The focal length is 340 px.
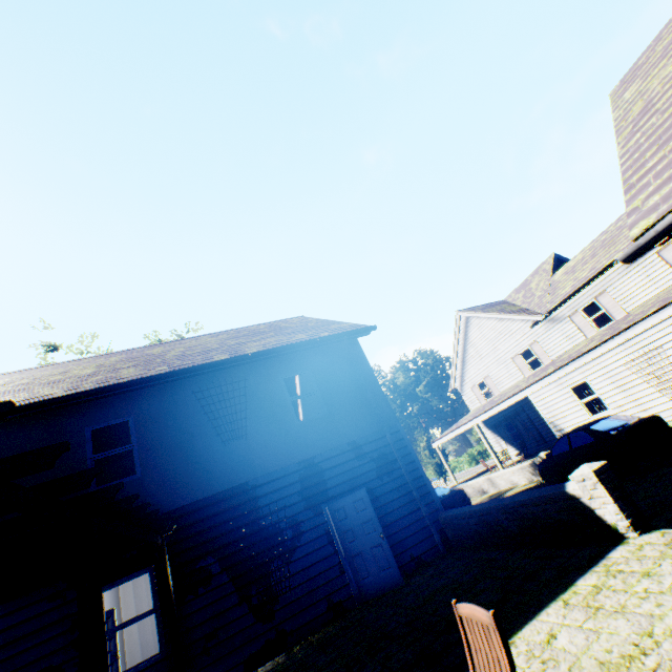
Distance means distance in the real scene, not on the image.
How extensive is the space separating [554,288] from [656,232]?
66.7 feet

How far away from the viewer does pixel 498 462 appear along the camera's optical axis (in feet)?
66.6

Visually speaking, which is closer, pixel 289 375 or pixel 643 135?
pixel 643 135

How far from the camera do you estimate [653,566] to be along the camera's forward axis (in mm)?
3990

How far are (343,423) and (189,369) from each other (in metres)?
4.70

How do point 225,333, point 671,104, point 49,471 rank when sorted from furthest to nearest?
point 225,333, point 49,471, point 671,104

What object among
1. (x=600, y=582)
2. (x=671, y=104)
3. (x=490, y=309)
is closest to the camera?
(x=600, y=582)

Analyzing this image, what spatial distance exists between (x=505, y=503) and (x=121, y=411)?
940 cm

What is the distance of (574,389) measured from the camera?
15516 millimetres

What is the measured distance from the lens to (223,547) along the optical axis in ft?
25.3

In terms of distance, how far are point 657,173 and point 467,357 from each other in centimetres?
2412

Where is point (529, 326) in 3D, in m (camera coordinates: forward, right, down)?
(21.91, 12.63, -0.65)

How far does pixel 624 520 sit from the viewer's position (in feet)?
16.4

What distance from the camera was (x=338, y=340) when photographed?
11.5 m

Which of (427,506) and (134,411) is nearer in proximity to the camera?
(134,411)

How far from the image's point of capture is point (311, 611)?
7496 millimetres

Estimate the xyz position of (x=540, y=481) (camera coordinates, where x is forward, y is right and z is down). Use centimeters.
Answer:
(1543, 938, 668)

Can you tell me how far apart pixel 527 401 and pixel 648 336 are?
1177 cm

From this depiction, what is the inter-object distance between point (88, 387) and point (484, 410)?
1988 centimetres

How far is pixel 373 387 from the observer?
11016 millimetres

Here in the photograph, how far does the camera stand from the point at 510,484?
1762 centimetres

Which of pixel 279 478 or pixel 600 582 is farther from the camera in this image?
pixel 279 478

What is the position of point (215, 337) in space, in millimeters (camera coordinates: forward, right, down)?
(14820, -5303, 69)
